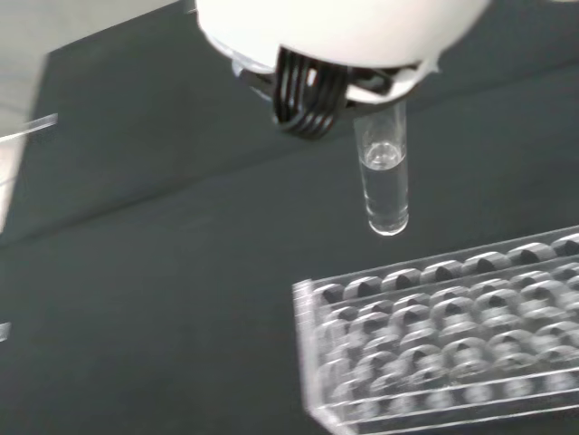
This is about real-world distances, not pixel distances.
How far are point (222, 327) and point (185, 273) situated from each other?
69mm

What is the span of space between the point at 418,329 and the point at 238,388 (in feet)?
0.451

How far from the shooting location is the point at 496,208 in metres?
0.419

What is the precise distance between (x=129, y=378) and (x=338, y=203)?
8.71 inches

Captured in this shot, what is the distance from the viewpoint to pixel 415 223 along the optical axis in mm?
435

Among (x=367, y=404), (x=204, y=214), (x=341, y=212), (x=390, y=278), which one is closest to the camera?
(x=367, y=404)

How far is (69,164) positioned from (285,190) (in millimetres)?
277

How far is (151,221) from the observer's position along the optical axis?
53.2 centimetres

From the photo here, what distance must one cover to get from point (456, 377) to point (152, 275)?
273 millimetres

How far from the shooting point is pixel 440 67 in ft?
1.708

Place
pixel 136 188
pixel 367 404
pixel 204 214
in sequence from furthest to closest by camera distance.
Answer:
pixel 136 188, pixel 204 214, pixel 367 404

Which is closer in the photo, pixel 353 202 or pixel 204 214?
pixel 353 202

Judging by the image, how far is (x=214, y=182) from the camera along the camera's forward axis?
0.533m

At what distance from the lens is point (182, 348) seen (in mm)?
443

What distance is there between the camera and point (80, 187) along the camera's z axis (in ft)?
1.957

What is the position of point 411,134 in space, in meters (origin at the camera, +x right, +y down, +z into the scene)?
(0.104, -0.074, 0.486)

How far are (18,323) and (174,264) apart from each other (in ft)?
0.526

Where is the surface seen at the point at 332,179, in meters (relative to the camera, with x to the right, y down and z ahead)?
(0.036, -0.034, 0.486)

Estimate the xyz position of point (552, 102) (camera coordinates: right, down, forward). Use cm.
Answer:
(21.3, -9.4, 45.6)

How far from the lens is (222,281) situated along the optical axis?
465 mm

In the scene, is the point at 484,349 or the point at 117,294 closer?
the point at 484,349

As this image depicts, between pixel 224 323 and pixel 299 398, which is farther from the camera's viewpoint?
pixel 224 323

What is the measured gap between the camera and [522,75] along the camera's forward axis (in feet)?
1.581
